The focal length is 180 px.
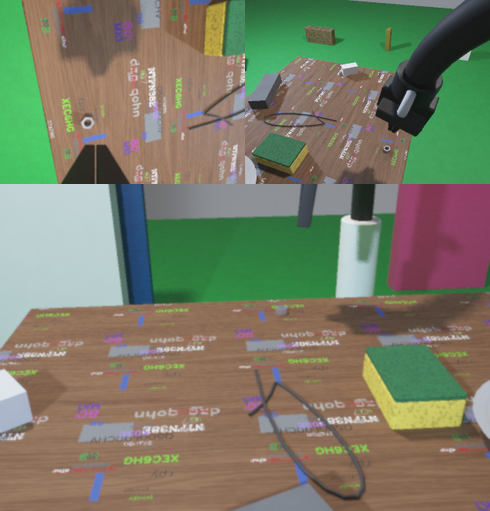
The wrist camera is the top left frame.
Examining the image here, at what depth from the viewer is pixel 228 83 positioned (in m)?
0.326

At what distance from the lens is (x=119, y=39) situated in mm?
235

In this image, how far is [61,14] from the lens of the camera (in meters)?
0.200

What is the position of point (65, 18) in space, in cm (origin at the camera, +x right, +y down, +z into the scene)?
(-6.8, -8.7, 20.2)

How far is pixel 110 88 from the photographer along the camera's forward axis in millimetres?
247

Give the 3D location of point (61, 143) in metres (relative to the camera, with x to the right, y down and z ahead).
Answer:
(-0.086, 0.072, 0.240)

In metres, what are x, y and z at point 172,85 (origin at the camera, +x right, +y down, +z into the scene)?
(0.074, -0.010, 0.285)

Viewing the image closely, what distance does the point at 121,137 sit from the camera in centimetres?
27.4

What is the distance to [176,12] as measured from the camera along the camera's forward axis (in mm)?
256

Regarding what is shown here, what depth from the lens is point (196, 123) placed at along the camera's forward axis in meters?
0.323

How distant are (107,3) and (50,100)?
14.2 centimetres

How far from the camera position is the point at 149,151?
30.1 cm

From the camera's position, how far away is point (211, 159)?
14.19 inches

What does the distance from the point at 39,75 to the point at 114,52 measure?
101 mm
